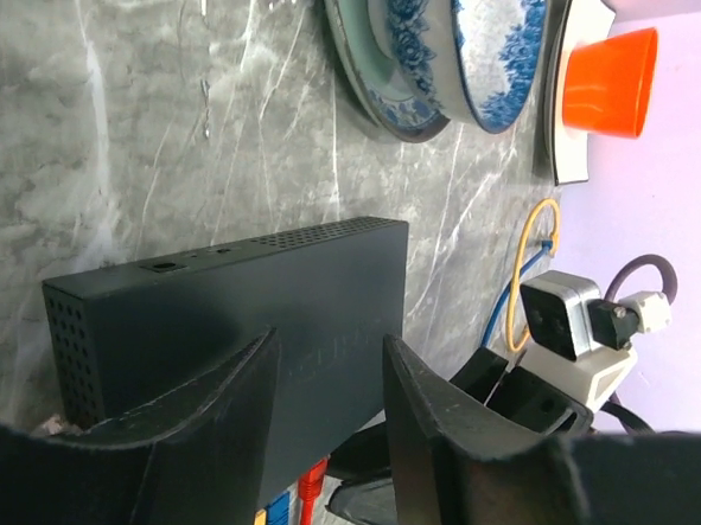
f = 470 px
side shift to align with the red plug: 1.4 centimetres left.
